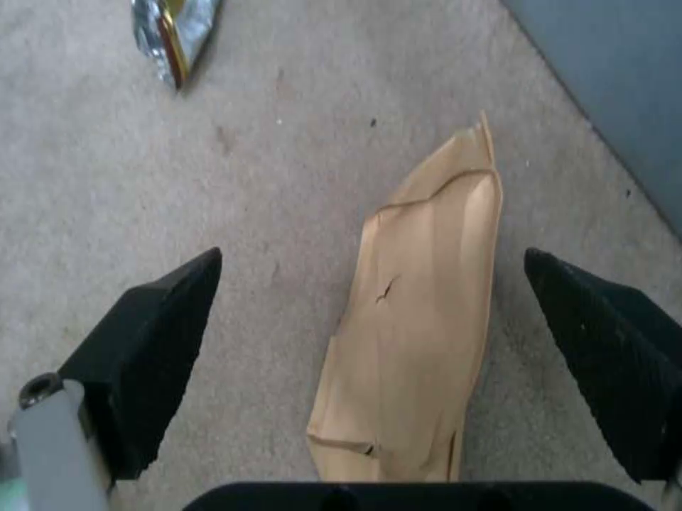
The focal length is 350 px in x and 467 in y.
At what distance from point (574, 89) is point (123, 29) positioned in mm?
404

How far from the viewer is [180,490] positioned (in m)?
0.207

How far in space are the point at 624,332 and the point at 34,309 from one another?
331mm

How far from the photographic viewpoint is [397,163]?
266 mm

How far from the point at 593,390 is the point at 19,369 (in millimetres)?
322

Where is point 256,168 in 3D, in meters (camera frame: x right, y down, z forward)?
(-0.068, -0.051, 0.275)

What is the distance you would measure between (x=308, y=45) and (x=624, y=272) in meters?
0.273

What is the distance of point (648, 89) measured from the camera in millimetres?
203

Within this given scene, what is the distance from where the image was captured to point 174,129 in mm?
292

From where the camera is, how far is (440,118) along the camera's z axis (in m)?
0.274

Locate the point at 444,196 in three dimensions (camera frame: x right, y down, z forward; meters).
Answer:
(0.058, -0.025, 0.196)

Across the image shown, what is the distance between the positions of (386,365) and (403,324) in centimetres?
1.9

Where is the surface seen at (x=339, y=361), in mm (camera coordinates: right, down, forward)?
(-1, 50, 214)

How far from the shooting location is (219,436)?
21.8 cm

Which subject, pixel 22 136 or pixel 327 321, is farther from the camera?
pixel 22 136

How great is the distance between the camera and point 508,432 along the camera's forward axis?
0.205 metres

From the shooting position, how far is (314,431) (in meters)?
0.202

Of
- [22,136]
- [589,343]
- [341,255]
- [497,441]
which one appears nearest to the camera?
[589,343]

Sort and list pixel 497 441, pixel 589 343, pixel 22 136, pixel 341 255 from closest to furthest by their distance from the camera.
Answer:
pixel 589 343 → pixel 497 441 → pixel 341 255 → pixel 22 136

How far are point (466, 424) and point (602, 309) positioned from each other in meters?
0.140

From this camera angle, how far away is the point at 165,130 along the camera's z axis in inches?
11.50

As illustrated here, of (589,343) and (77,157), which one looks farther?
(77,157)

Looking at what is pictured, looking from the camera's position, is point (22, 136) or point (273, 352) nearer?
point (273, 352)
